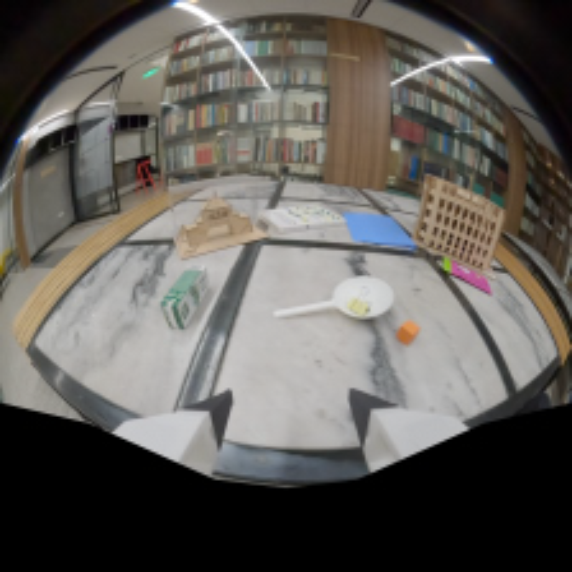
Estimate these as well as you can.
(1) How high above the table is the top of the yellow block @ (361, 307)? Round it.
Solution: It reaches 2 cm.
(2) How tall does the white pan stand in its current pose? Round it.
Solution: Its top is 4 cm up.
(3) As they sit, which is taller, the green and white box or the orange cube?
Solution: It's the green and white box.
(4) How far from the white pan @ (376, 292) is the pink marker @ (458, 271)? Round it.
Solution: 40 cm or so.
